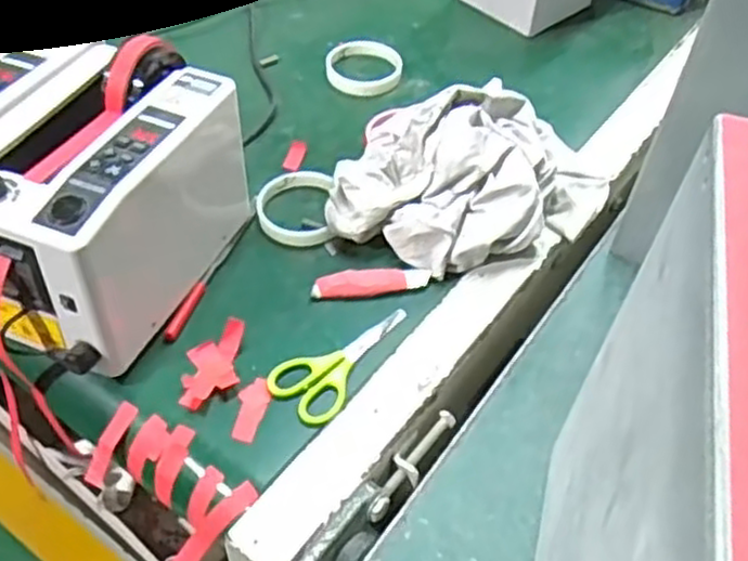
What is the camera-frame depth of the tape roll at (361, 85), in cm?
89.3
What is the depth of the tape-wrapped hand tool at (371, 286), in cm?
67.8
